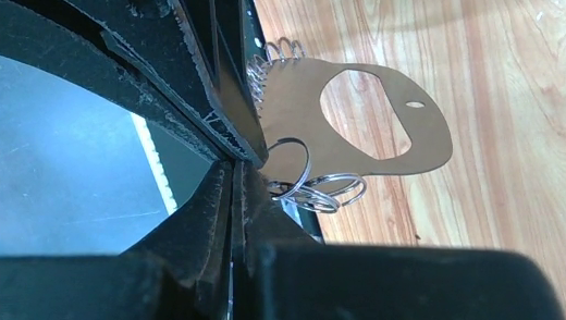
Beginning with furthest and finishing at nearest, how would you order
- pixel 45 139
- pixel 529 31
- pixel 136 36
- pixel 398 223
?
pixel 45 139 → pixel 398 223 → pixel 529 31 → pixel 136 36

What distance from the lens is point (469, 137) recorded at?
0.31 metres

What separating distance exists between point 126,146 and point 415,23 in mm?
252

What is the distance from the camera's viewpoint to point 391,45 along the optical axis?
0.30 m

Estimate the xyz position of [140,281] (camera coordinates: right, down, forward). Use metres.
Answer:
(-0.010, 0.009, 0.034)

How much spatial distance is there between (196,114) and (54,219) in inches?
16.35

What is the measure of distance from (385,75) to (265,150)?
0.554 ft

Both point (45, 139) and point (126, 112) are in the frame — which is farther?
point (45, 139)

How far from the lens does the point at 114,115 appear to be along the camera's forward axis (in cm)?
38.6

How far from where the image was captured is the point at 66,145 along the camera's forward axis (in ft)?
1.37

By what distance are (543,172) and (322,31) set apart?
0.526 ft

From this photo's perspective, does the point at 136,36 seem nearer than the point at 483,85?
Yes

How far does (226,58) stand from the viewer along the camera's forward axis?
5.51 inches

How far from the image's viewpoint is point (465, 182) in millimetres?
321

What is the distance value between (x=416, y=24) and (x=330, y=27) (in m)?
0.05

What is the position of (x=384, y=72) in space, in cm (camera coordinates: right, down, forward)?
(6.3, -5.5, 29.7)

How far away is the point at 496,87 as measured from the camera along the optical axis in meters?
0.29

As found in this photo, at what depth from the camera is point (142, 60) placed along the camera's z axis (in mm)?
101

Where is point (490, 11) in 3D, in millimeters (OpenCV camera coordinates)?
(117, -85, 272)

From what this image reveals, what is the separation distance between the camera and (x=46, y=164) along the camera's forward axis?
439mm

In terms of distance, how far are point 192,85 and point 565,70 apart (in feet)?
0.80

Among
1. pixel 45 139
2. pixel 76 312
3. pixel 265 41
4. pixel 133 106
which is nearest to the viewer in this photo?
pixel 76 312

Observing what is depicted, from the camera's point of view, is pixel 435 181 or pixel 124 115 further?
pixel 124 115
